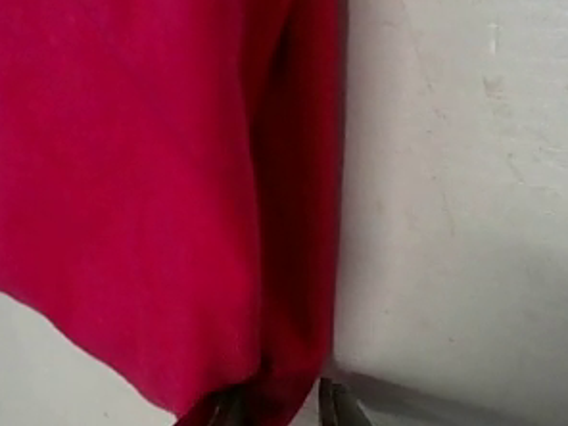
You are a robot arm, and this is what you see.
- Tell me how far into the scene the spot at pixel [208, 142] sits, measured from the camera.
- approx. 11.4 cm
- What is the Euclidean distance between the spot at pixel [411, 204] and the spot at pixel [139, 244]?
- approx. 5.5 cm
- Depth estimate for the spot at pixel [139, 244], please.
- approx. 14.8 cm
- Please estimate how far the spot at pixel [517, 267] lies from the spot at pixel [208, 142].
- approx. 5.0 cm
- Not the pixel distance, the real one: how far is the spot at pixel [375, 190] from the spot at pixel [265, 58]?
- approx. 2.8 cm
- Estimate the distance from the camera to the spot at pixel [265, 58].
- approx. 11.9 cm
